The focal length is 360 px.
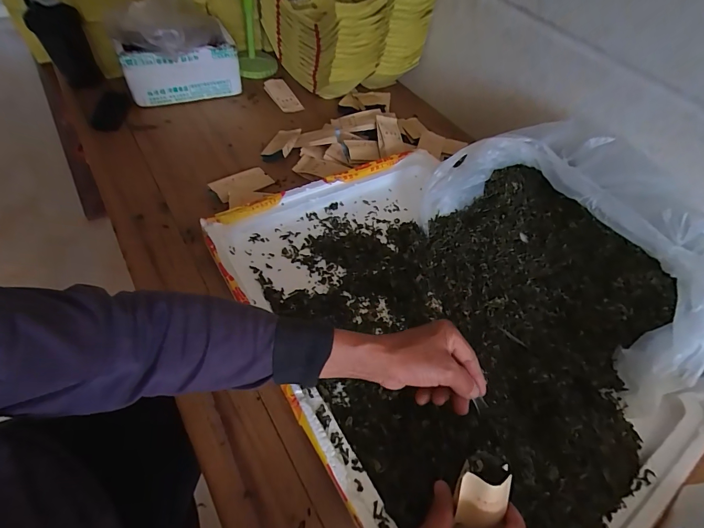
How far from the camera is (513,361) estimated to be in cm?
47.5

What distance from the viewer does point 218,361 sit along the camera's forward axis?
1.141ft

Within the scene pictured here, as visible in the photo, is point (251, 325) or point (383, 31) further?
point (383, 31)

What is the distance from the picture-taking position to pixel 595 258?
1.813ft

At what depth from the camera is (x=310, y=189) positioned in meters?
0.59

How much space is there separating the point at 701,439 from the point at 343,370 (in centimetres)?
42.7

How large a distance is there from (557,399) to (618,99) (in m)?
0.49

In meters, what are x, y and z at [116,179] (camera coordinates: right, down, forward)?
(-0.408, -0.147, 0.626)

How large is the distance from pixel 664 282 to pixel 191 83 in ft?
2.93

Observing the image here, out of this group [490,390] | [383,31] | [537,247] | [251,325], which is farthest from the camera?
[383,31]

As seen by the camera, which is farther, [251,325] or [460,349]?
[460,349]

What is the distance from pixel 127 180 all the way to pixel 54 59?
13.17 inches

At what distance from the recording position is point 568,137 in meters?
0.55

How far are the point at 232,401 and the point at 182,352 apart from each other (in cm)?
13.5

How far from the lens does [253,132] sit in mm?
737

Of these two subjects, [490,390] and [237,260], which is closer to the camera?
[490,390]

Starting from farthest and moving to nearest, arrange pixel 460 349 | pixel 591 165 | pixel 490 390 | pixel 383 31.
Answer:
pixel 383 31
pixel 591 165
pixel 490 390
pixel 460 349

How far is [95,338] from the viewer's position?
286 millimetres

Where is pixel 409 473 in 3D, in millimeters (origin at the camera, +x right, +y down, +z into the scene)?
(60, 219, 378)

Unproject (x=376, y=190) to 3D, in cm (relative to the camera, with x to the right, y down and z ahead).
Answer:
(4.4, -13.2, 64.6)

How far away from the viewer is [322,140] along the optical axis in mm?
702

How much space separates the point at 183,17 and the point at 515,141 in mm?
680

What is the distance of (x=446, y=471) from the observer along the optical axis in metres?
0.37
